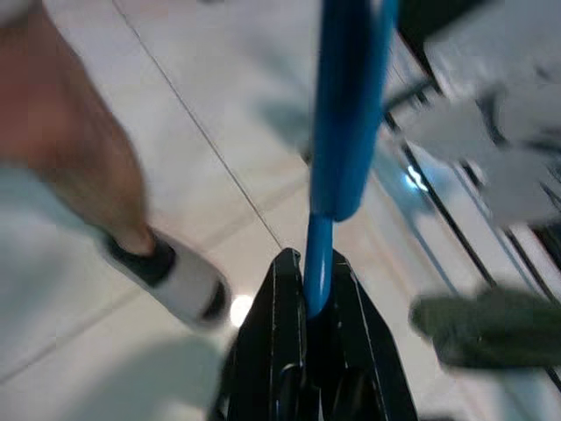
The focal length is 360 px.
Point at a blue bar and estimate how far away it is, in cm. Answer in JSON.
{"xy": [320, 225], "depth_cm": 8.8}
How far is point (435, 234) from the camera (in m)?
0.843
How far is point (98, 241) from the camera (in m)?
0.624
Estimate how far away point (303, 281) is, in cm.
8.3
